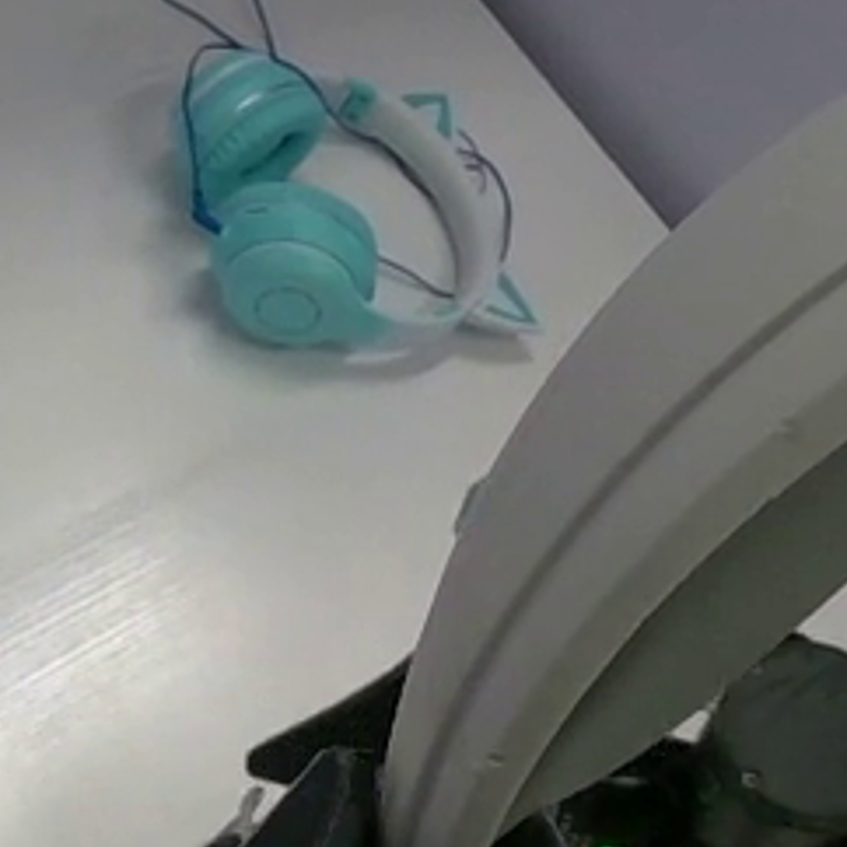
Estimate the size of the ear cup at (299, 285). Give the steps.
Actual span ~ 8.0 cm
Endpoints: (299, 183), (299, 344)
Span in the image = 344 - 183 = 161 px
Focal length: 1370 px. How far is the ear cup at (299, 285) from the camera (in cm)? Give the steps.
Depth = focal length * actual span / span in the image = 1370 * 8.0 / 161 = 68.1 cm
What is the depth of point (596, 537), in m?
0.095
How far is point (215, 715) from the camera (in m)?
0.641
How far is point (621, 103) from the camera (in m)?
0.897
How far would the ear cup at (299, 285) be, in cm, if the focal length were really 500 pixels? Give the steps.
Depth = focal length * actual span / span in the image = 500 * 8.0 / 161 = 24.8 cm
